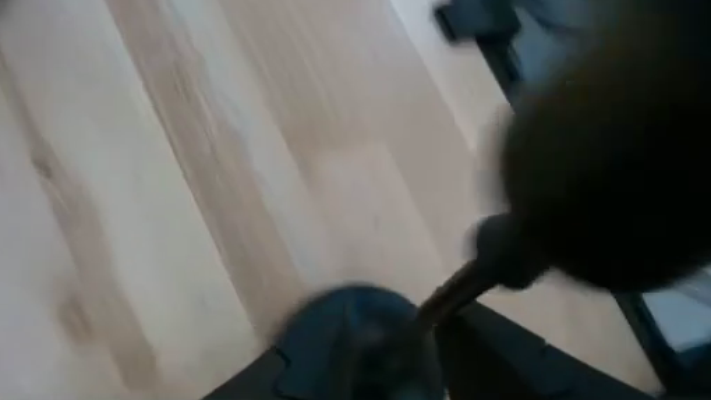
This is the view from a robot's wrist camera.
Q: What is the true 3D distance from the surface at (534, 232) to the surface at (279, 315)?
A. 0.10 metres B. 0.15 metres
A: B.
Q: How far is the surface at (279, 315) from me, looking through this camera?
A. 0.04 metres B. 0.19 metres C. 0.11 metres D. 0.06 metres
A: B.
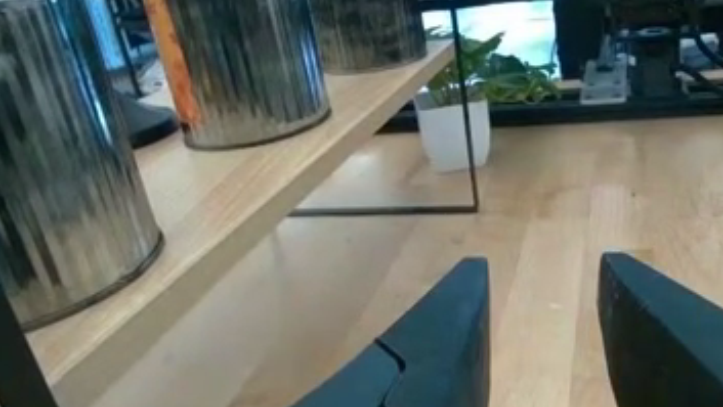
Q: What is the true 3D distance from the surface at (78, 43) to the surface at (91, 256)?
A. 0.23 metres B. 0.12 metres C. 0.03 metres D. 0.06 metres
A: D.
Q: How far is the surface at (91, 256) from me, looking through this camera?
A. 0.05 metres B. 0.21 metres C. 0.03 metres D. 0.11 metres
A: B.
